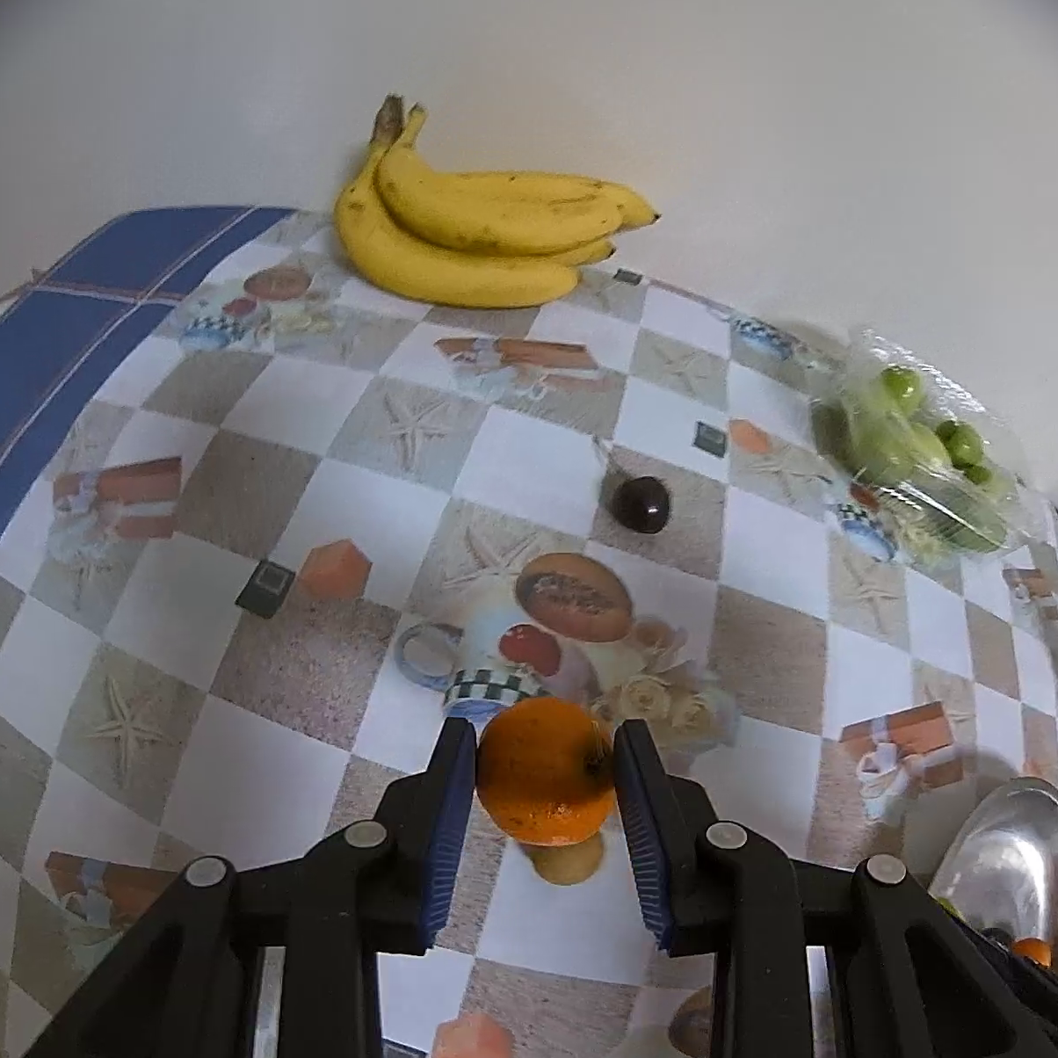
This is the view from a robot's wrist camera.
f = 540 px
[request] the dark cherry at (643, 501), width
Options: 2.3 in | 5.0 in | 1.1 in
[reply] 1.1 in
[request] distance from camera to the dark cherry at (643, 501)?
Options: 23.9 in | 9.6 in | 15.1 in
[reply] 9.6 in
